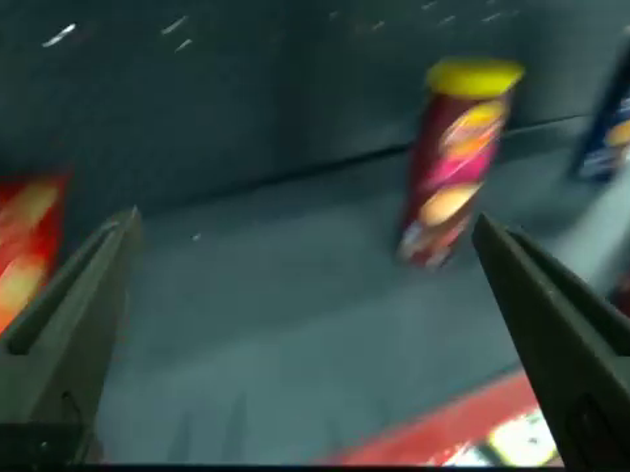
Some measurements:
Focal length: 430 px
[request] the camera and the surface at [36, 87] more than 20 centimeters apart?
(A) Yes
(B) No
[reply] A
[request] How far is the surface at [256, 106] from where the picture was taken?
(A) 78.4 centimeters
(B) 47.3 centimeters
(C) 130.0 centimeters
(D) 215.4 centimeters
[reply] B
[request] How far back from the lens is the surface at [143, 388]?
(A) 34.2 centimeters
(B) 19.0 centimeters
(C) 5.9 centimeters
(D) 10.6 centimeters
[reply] A
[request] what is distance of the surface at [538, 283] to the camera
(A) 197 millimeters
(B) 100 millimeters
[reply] B
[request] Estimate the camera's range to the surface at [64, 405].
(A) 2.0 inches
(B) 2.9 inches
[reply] B
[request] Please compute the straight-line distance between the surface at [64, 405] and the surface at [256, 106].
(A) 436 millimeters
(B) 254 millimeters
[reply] A
